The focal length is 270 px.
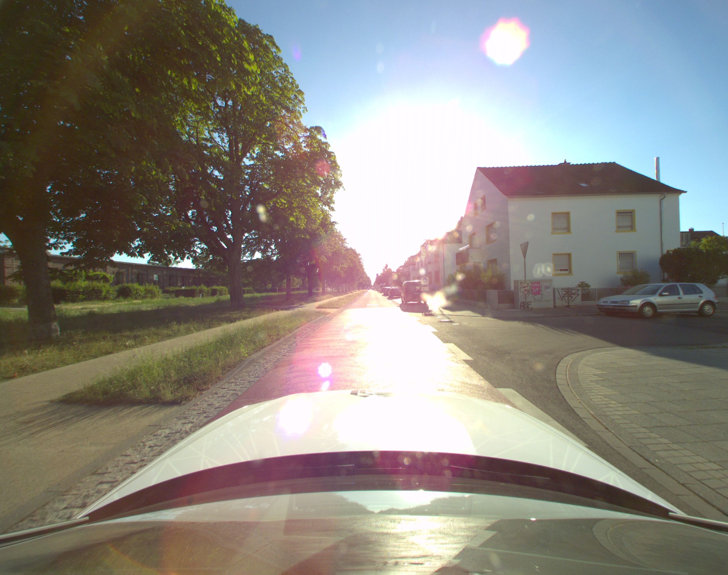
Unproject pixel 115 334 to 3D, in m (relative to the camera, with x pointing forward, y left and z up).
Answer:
(8.08, 7.54, -1.41)

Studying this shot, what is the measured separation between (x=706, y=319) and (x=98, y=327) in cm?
2206

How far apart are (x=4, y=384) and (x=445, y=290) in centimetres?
2500

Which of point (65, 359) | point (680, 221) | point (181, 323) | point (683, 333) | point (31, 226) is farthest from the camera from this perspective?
point (680, 221)

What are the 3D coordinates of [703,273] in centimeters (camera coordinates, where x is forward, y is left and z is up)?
(1590, -1950, 70)

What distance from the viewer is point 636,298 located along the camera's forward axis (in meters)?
11.1

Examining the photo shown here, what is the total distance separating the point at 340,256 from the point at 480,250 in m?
17.4

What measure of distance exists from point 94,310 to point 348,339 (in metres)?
16.3

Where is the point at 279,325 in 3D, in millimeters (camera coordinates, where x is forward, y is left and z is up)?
(9730, 3196, -1383)

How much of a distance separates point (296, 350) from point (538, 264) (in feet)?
62.0

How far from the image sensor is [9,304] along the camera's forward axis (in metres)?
26.0

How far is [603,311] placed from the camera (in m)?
12.2

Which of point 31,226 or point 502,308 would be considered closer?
point 31,226

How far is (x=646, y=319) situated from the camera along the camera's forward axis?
10.4 metres

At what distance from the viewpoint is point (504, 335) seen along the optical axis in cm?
833

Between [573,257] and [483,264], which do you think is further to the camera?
[483,264]

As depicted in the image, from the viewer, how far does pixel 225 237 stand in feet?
52.1

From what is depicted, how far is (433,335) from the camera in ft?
26.9

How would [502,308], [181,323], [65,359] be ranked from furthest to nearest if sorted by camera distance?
[502,308] → [181,323] → [65,359]

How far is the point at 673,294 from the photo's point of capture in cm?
1124

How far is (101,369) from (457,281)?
20.9 metres

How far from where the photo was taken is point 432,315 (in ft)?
45.8
